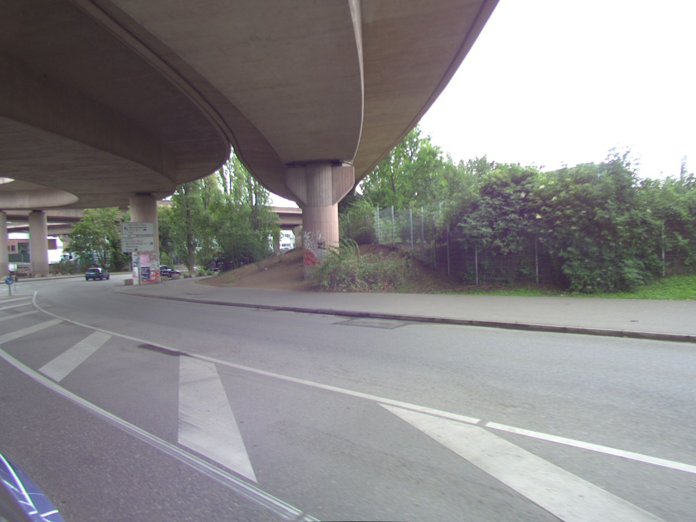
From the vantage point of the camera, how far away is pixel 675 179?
14272 millimetres

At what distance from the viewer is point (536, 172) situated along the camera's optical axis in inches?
636

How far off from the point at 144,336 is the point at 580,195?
12.8 m

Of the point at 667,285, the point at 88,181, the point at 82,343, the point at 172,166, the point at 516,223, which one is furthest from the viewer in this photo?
the point at 172,166

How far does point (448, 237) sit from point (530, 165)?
13.6ft

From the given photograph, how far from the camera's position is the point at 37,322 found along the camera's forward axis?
13.1 metres

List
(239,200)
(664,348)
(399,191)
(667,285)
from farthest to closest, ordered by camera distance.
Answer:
(239,200), (399,191), (667,285), (664,348)

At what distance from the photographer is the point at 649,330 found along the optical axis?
7.89m

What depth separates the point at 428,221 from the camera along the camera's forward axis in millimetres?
19692

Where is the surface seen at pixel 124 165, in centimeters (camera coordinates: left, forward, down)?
(1138, 2238, -474)

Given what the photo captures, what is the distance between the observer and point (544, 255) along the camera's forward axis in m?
15.1

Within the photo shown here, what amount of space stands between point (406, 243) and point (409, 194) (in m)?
28.2

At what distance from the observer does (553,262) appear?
1468 cm

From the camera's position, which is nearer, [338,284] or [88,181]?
[338,284]

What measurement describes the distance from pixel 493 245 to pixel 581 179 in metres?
3.64

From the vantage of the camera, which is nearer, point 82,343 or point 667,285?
point 82,343

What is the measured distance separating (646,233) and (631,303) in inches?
125

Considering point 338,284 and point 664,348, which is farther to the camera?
point 338,284

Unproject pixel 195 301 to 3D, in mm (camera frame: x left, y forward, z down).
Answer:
(6502, 18691, 1691)

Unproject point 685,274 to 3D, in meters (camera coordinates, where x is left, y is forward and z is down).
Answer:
(-10.40, 13.09, 0.40)

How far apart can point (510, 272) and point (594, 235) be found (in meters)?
3.05

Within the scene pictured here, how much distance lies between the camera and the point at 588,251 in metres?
13.5

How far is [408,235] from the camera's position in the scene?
24522mm
